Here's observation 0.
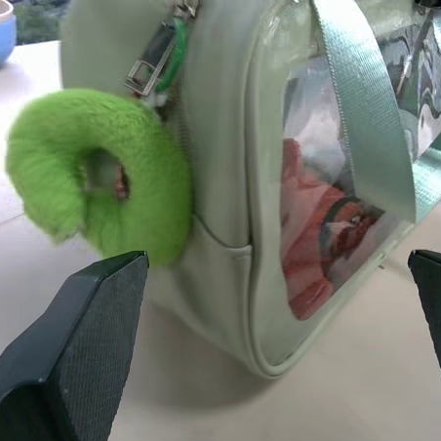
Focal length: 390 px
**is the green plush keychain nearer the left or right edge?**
left

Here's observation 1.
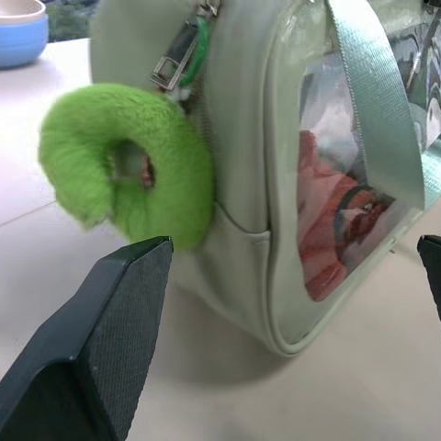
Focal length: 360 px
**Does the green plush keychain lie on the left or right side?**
left

